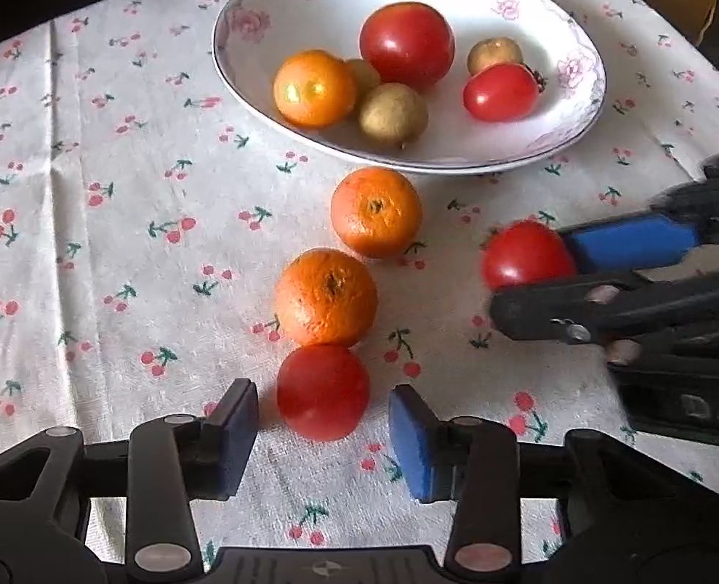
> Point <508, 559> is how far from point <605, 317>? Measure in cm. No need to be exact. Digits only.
8
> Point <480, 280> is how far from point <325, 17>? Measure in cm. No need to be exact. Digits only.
17
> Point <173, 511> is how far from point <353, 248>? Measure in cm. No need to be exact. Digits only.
13
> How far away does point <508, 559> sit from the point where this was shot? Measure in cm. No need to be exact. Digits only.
6
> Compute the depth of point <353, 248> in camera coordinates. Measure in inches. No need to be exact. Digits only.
8
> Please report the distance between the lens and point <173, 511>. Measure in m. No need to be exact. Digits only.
0.07
